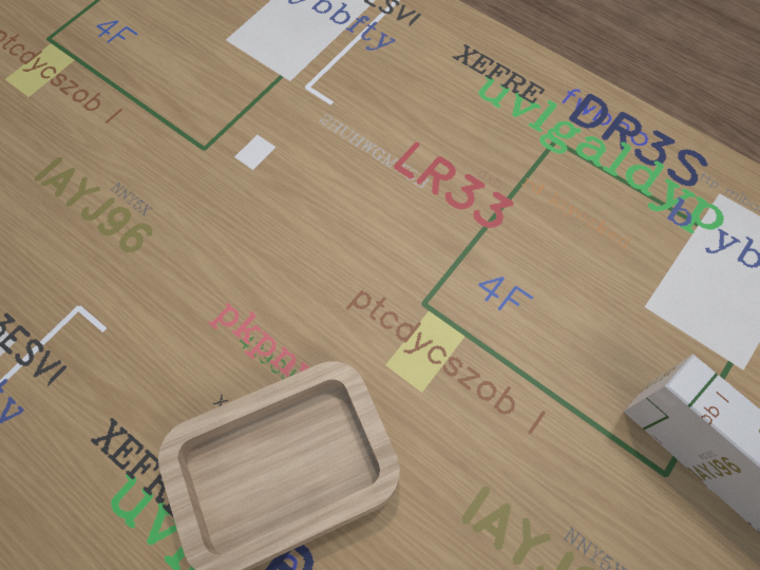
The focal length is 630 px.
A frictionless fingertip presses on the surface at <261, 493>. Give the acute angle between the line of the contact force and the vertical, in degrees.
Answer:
0 deg
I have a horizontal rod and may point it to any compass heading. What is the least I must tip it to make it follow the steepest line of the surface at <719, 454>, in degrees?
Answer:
90 deg
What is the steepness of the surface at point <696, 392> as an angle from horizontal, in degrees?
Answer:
0 deg
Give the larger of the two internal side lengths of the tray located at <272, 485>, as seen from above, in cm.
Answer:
7.7 cm
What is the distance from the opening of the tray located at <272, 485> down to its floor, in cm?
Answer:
1.3 cm
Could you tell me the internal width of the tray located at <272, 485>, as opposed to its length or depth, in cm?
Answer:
4.9 cm
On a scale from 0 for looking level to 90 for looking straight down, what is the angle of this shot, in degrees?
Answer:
67 deg
